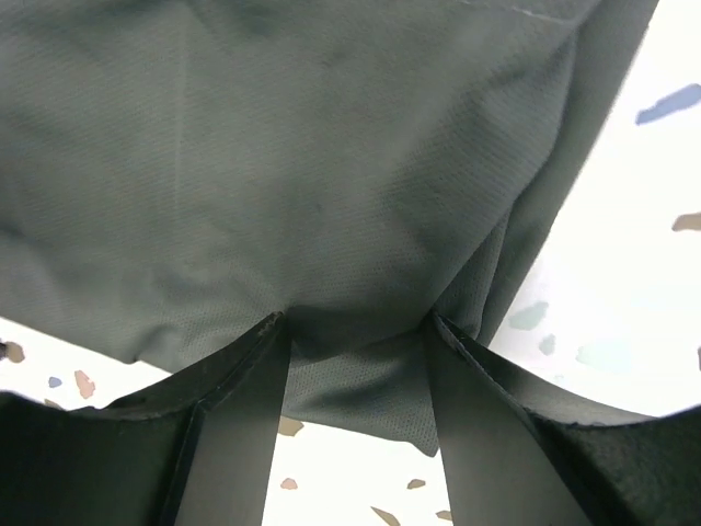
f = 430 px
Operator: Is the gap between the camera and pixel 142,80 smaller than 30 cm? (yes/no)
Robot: yes
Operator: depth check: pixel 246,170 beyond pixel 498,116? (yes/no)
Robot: yes
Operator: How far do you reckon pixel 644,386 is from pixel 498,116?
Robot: 10.9 cm
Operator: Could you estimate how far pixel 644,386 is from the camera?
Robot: 14.7 cm
